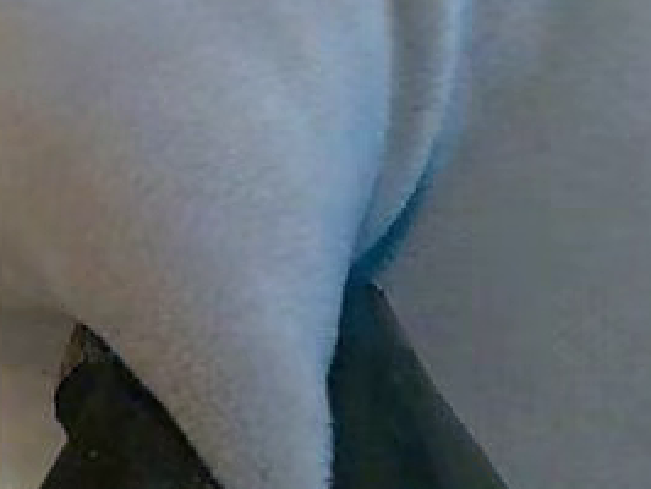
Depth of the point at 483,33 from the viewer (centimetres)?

~10.6 cm

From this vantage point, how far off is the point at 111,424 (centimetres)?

~6.5 cm

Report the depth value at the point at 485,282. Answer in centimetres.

~10.2 cm

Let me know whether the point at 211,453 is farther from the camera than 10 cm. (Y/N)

N

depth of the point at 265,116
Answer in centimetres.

~7.4 cm

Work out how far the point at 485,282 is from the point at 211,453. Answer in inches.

~1.8 in

